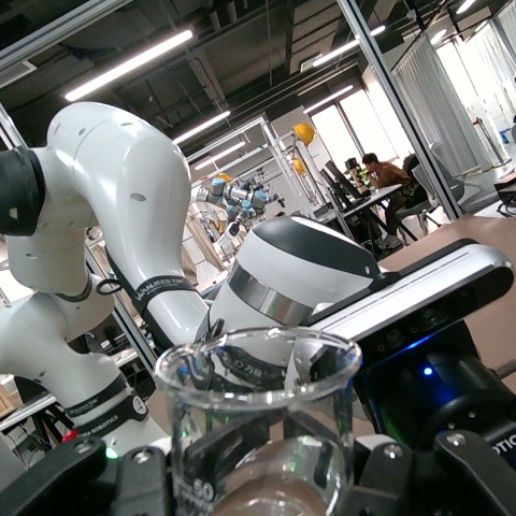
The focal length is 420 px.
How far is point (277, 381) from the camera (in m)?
0.135
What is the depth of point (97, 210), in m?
0.428
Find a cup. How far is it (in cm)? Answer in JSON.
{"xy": [259, 398], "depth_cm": 9.2}
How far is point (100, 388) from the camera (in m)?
0.731
